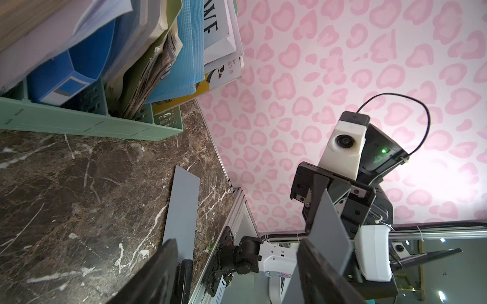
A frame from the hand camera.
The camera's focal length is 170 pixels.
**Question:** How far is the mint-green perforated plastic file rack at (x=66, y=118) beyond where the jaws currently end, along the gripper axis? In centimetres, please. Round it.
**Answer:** Approx. 16 cm.

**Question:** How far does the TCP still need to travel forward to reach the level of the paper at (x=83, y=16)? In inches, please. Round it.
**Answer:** Something like 4 in.

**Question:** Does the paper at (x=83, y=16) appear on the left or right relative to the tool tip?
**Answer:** The answer is left.

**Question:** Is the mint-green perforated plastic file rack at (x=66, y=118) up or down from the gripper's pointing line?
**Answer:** Move the gripper up.

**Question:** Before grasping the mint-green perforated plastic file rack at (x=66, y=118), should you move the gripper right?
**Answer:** No.

